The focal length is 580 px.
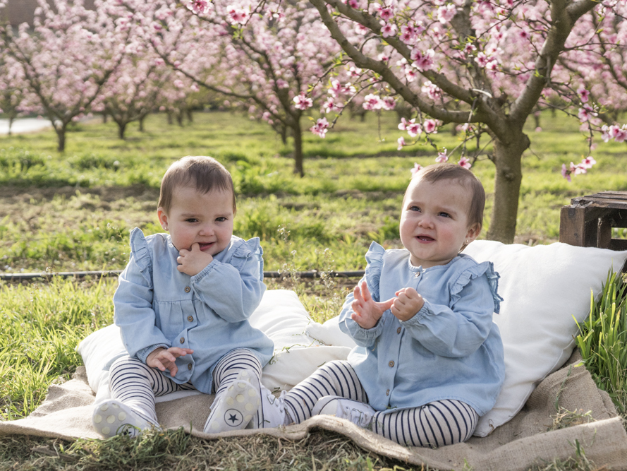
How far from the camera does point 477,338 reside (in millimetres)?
1938

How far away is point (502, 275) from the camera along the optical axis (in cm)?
258

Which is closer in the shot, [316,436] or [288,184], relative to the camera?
[316,436]

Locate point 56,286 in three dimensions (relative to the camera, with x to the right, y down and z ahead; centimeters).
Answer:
(-164, 32, 369)

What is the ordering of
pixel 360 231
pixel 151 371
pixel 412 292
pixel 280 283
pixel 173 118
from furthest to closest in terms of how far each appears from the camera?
pixel 173 118 → pixel 360 231 → pixel 280 283 → pixel 151 371 → pixel 412 292

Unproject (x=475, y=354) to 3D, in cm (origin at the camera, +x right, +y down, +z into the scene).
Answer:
(58, 43, 207)

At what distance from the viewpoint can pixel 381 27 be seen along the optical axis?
10.7ft

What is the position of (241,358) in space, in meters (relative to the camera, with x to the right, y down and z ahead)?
(-0.28, 0.48, 2.24)

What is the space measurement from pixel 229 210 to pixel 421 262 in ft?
2.53

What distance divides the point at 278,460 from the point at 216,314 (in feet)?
2.31

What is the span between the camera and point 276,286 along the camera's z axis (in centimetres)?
388

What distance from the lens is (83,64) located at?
14438 mm

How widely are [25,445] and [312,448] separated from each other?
0.97m

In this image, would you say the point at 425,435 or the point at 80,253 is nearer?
the point at 425,435

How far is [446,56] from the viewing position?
3.61 m

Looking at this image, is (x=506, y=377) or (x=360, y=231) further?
(x=360, y=231)

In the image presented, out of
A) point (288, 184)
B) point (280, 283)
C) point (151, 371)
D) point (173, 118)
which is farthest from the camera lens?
point (173, 118)

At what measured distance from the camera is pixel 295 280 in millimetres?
3886

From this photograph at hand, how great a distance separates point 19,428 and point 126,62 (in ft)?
42.4

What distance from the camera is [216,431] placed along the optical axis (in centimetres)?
194

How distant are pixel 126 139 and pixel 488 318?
16.4 m

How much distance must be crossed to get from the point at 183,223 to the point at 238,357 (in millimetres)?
562

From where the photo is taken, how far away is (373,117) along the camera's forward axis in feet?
95.6
